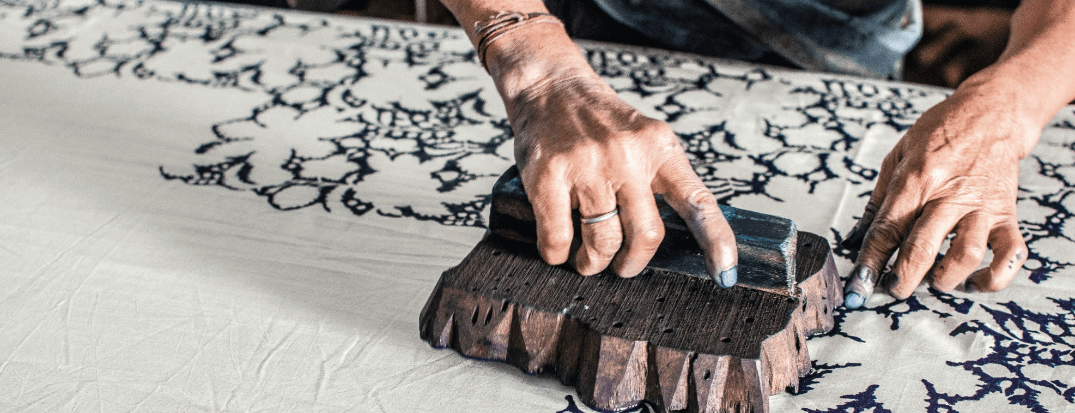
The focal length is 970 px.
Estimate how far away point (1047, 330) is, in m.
0.639
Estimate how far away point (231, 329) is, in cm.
62.6
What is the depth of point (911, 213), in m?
0.675
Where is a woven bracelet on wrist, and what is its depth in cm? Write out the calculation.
Pixel: (505, 26)
Edge pixels: (477, 40), (551, 14)
Apparent size = √((551 - 477)² + (40 - 14)²) = 78 px
Real size ≈ 5.5 cm
Distance from the camera = focal length · real size / apparent size = 970 · 5.5 / 78 = 68.4 cm
